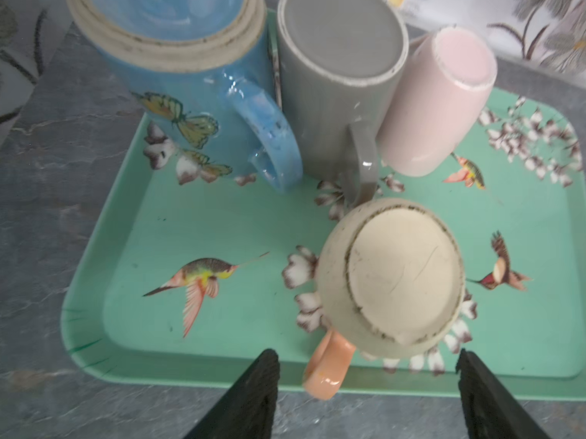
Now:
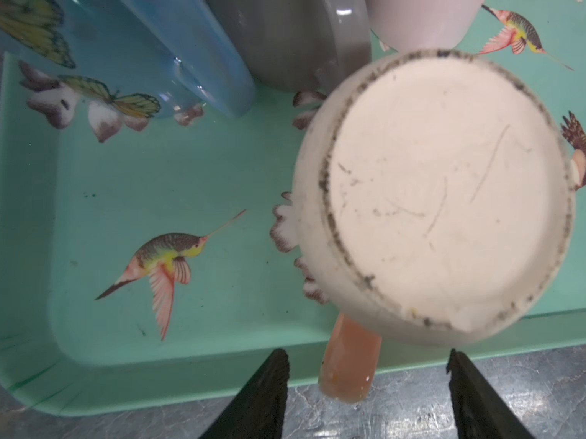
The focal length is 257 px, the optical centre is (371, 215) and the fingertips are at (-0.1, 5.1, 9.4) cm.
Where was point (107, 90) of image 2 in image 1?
[207, 160]
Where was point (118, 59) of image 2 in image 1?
[227, 150]
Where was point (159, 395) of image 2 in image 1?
[176, 378]
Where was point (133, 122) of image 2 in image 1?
[206, 176]
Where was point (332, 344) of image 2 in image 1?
[319, 354]
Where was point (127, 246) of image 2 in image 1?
[176, 261]
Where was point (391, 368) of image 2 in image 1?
[351, 389]
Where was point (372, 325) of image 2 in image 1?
[353, 335]
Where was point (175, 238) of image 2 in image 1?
[214, 262]
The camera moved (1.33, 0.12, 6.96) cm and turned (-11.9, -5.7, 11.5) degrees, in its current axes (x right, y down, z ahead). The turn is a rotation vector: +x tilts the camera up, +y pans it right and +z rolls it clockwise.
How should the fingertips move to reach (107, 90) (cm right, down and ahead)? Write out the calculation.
In image 1: (207, 160)
Lens distortion: small
Corrected for the turn = (207, 160) rotated by (11.9, 5.7, -11.5) degrees = (221, 138)
Disparity in x = 221 - 107 = 114 px
Pixels from centre = 221 - 371 = -150 px
Depth = (focal length * move right - pixels from centre * move ahead) / disparity = (257 * 1.33 - (-150) * 6.96) / 114 = (341.81 - (-1044)) / 114 = 1385.81 / 114 = 12.2 cm
Right of the camera ~ -12.6 cm
Down from the camera ~ -5.5 cm
From the fingertips = (right, down, depth) - fingertips = (-12.6, -5.5, 12.2) - (-0.1, 5.1, 9.4) = (-12.5, -10.6, 2.8) cm
Would closing now pinch that exact spot? no
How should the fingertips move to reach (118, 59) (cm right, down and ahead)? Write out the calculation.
In image 1: (227, 150)
Lens distortion: small
Corrected for the turn = (227, 150) rotated by (11.9, 5.7, -11.5) degrees = (236, 124)
Disparity in x = 236 - 118 = 118 px
Pixels from centre = 236 - 371 = -135 px
Depth = (focal length * move right - pixels from centre * move ahead) / disparity = (257 * 1.33 - (-135) * 6.96) / 118 = (341.81 - (-939.6)) / 118 = 1281.41 / 118 = 10.9 cm
Right of the camera ~ -10.8 cm
Down from the camera ~ -6.2 cm
From the fingertips = (right, down, depth) - fingertips = (-10.8, -6.2, 10.9) - (-0.1, 5.1, 9.4) = (-10.7, -11.3, 1.5) cm
Would closing now pinch that exact spot? no
